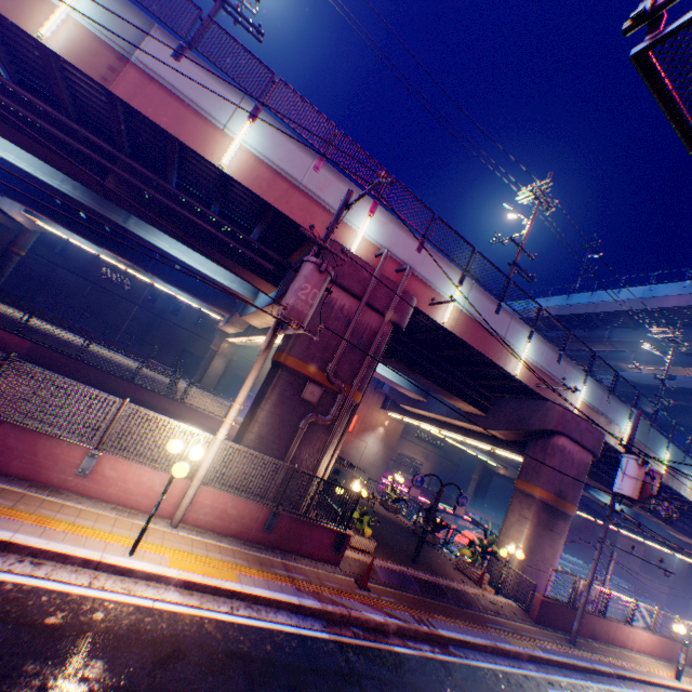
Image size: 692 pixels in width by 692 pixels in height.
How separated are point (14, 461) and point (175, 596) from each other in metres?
4.44

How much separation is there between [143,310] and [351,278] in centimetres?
4411

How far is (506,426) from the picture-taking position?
18.9m

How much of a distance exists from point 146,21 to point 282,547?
15509 mm

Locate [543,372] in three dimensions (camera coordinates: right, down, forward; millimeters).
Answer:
(9980, 1340, 17500)

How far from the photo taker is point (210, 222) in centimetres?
1400

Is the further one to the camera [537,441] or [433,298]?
[537,441]

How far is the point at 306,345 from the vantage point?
37.3 ft

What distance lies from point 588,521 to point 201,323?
62.3 metres

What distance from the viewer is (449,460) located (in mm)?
68375

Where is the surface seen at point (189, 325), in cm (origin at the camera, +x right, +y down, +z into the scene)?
(-2170, -278, 4806)

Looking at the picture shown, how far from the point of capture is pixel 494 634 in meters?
11.0

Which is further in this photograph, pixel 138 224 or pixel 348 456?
pixel 348 456

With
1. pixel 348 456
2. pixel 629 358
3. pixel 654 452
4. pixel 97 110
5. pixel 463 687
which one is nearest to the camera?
pixel 463 687

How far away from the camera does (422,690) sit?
7.07m

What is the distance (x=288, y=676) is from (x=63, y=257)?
52.0m

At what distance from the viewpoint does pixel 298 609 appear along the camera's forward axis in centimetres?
764

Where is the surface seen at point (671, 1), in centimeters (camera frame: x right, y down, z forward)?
(218, -230, 231)

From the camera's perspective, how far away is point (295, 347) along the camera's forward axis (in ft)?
37.0

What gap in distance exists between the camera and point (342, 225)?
12.7 m

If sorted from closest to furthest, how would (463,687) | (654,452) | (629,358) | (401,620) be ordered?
(463,687), (401,620), (654,452), (629,358)

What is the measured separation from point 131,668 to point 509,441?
64.4 feet

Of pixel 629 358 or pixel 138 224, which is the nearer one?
pixel 138 224
